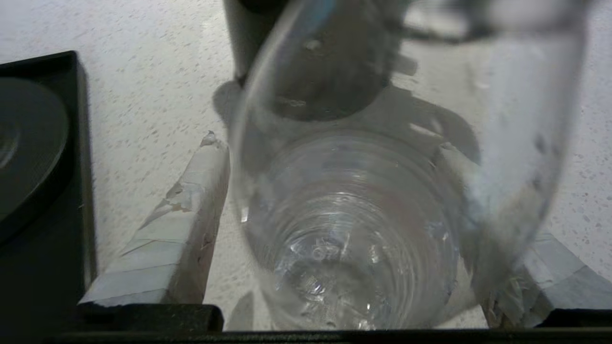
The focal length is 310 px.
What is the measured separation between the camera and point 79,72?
24.8cm

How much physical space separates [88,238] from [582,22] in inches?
19.39

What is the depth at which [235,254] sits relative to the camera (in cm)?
18.5

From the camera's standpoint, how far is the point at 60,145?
198mm

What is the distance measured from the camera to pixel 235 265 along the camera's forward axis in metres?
0.184

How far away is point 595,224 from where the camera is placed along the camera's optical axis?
0.213 m

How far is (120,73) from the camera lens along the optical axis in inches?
10.24

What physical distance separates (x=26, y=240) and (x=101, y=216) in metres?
0.041

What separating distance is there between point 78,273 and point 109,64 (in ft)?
0.592

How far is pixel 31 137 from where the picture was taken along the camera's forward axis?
19.8 centimetres

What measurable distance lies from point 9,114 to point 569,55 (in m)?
0.468

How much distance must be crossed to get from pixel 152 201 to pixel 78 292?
0.210ft

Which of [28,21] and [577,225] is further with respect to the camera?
[28,21]

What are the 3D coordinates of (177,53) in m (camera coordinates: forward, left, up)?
(0.274, 0.117, 0.108)

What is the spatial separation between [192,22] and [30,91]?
0.146 metres

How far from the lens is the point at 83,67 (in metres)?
0.259

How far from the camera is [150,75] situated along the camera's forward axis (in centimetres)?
26.1

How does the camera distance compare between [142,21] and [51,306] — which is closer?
[51,306]

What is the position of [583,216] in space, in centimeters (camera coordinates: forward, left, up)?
(21.6, -19.6, -3.1)

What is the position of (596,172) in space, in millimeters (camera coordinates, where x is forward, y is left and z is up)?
(234, -223, 1)
